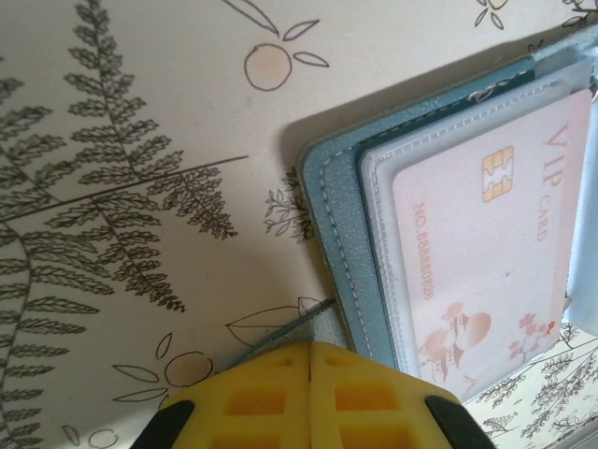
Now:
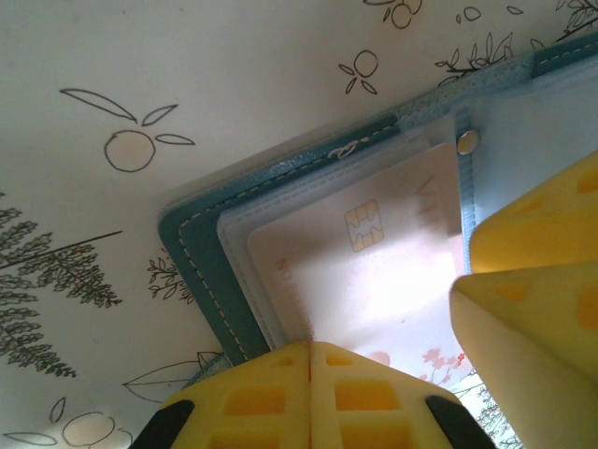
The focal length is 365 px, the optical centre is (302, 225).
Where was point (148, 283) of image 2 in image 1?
[263, 217]
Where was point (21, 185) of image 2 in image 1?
[162, 95]
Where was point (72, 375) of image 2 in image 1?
[181, 310]
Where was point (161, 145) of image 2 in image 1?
[297, 64]
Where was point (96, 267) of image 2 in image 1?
[219, 194]
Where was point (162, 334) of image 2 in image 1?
[269, 274]
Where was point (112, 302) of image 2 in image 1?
[228, 234]
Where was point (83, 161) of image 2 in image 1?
[223, 74]
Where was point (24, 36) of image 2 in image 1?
out of view
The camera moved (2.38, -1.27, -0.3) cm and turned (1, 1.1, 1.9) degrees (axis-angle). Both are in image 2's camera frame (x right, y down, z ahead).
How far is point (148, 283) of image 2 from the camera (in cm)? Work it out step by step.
Match in image 1: (263, 217)
Lens distortion: small
Corrected for the turn = (263, 217) rotated by (-1, -1.1, -1.9) degrees = (256, 225)
Shift in x = 256 − 148 = 108 px
Pixels from centre = 256 − 302 = -46 px
Depth = (focal length × move right − pixels from centre × move ahead) ÷ shift = (365 × 2.38 − (-46) × (-0.3)) ÷ 108 = (868.7 − 13.8) ÷ 108 = 854.9 ÷ 108 = 7.9 cm
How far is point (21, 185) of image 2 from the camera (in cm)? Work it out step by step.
Match in image 1: (162, 95)
Lens distortion: small
Corrected for the turn = (162, 95) rotated by (-1, -1.1, -1.9) degrees = (151, 106)
Shift in x = 151 − 21 = 130 px
Pixels from centre = 151 − 302 = -151 px
Depth = (focal length × move right − pixels from centre × move ahead) ÷ shift = (365 × 2.38 − (-151) × (-0.3)) ÷ 130 = (868.7 − 45.3) ÷ 130 = 823.4 ÷ 130 = 6.3 cm
